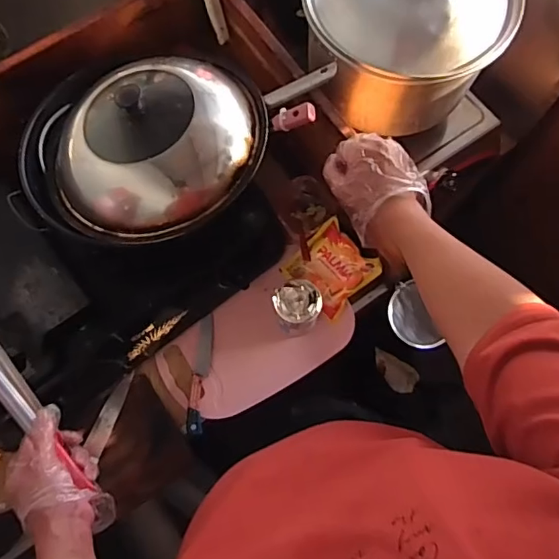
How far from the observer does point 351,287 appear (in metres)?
0.874

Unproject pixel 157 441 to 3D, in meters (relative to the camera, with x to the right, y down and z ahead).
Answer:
(-0.199, 0.263, 0.823)

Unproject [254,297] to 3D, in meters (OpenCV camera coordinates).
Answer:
(-0.043, 0.033, 0.892)

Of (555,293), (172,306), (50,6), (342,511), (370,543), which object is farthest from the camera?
(50,6)

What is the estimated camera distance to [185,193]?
72.9 cm

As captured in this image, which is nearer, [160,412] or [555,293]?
[160,412]

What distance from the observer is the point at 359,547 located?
12.39 inches

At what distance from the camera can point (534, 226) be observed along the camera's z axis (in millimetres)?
1203

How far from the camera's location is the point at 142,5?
782 mm

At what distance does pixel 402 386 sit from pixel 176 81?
2.568 ft

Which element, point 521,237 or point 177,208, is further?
point 521,237

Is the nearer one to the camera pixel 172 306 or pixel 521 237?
pixel 172 306

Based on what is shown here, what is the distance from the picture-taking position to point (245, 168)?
2.262 feet

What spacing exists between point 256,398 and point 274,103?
0.477 m

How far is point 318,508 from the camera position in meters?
0.376

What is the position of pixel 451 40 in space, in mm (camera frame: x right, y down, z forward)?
(241, -335, 709)

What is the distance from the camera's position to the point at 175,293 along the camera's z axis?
83.6cm

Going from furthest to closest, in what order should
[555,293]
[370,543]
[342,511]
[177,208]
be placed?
[555,293] > [177,208] > [342,511] > [370,543]

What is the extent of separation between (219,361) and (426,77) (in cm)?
55.6

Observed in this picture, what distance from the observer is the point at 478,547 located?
0.273 metres

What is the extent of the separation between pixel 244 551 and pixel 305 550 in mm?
59

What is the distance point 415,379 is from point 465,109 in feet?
1.857

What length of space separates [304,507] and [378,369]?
75.9 centimetres
